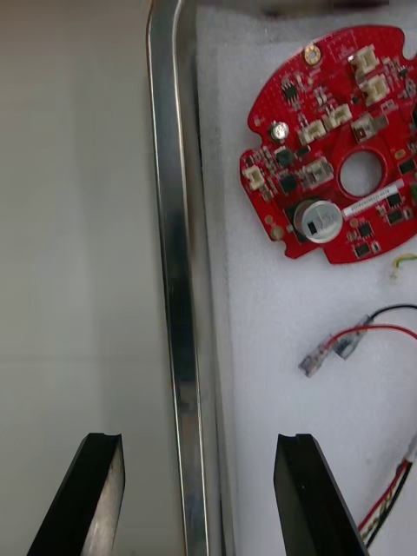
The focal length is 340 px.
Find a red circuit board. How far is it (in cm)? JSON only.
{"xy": [365, 88], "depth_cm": 13.0}
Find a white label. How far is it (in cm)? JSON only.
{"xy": [365, 203], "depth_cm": 14.5}
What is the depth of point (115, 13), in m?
0.149
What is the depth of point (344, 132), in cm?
13.6
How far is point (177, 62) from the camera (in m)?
0.124
